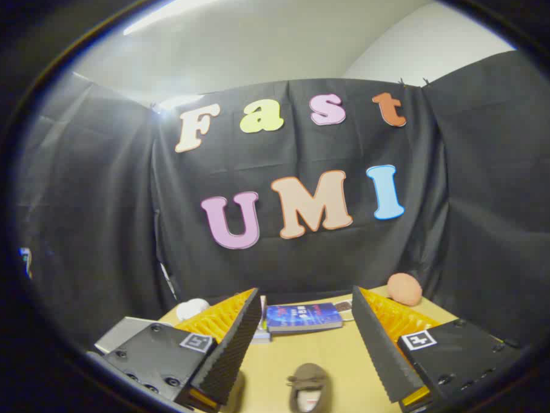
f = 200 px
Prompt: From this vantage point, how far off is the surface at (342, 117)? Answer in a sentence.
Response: Measured from the camera, the surface at (342, 117) is 94.6 cm away.

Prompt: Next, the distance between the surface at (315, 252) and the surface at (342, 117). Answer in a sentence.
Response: The direct distance between the surface at (315, 252) and the surface at (342, 117) works out to 84.8 cm.

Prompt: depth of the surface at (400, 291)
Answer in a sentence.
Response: The surface at (400, 291) sits 56.9 cm from the camera.

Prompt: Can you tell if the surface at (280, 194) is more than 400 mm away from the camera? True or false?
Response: true

